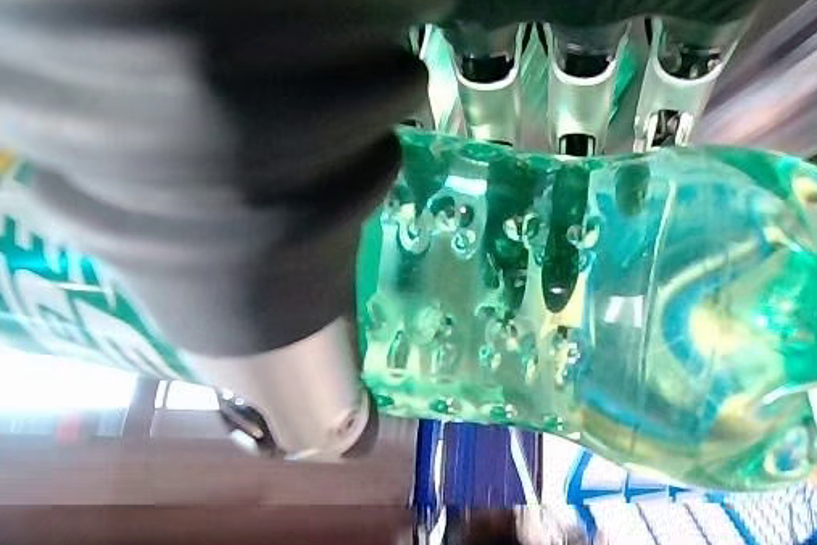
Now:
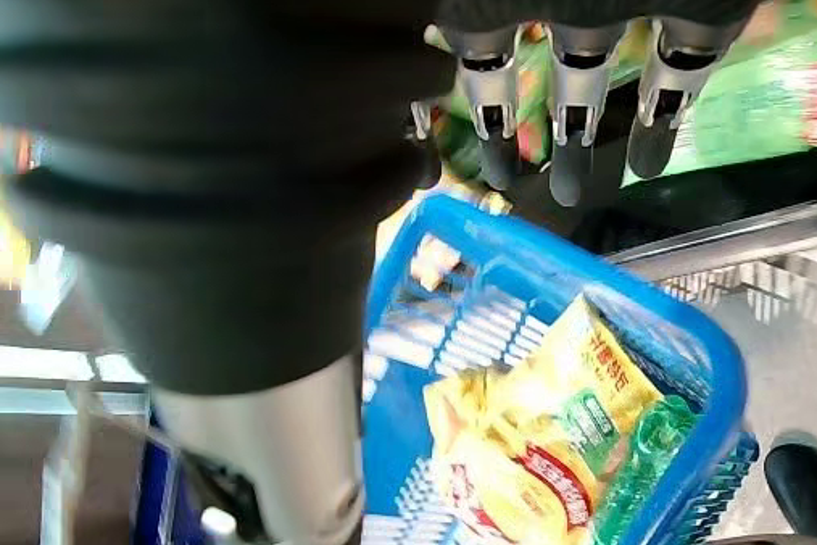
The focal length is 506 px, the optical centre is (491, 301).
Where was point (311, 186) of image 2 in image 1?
on the gripper
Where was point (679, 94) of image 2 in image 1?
on the gripper
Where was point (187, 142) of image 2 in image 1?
on the gripper
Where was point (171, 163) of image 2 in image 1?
on the gripper
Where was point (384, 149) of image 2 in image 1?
on the gripper
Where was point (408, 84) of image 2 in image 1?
on the gripper
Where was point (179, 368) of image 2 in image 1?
on the gripper
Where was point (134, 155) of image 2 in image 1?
on the gripper
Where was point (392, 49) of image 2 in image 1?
on the gripper
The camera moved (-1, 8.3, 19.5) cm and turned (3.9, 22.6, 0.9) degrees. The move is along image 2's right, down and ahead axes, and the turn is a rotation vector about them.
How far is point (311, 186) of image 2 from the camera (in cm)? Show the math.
Match in image 1: it moves with the camera, so can't triangulate
Depth ≈ 5.5 cm
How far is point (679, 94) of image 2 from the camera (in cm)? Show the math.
Match in image 1: it moves with the camera, so can't triangulate
Depth ≈ 14.2 cm
